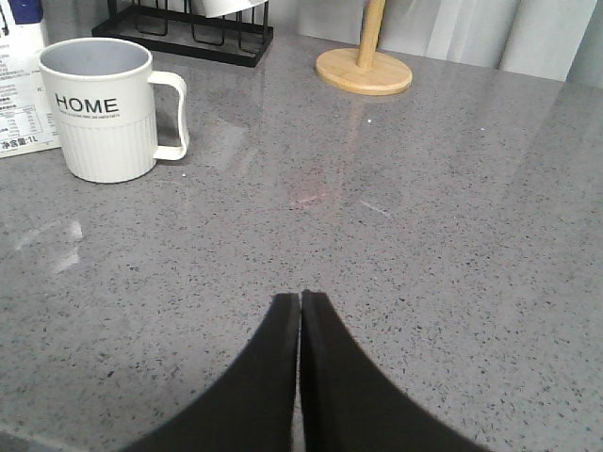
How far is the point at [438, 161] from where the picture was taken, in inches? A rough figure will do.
19 inches.
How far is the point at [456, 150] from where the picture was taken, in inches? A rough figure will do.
20 inches.
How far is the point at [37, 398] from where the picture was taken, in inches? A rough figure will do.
10 inches.
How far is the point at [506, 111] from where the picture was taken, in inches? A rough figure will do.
24 inches.
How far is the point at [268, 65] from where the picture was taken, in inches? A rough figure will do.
25 inches.
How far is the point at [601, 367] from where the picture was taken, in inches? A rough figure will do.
12 inches.
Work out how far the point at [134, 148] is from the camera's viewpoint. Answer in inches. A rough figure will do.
Maybe 15 inches.
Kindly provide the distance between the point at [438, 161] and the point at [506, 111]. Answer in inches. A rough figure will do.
Somewhere around 7 inches.
